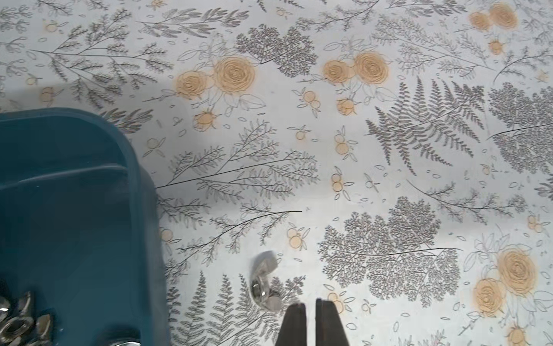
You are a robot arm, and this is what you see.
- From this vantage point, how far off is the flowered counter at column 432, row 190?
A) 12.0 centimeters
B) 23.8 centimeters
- B
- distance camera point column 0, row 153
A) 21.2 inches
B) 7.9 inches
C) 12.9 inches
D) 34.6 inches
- B
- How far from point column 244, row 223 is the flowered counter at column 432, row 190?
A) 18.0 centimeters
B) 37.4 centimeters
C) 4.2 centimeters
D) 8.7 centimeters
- A
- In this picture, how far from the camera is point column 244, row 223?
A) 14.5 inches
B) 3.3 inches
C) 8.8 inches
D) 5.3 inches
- C
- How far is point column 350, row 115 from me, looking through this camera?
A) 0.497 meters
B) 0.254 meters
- B
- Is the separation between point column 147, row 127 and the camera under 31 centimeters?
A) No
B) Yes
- B
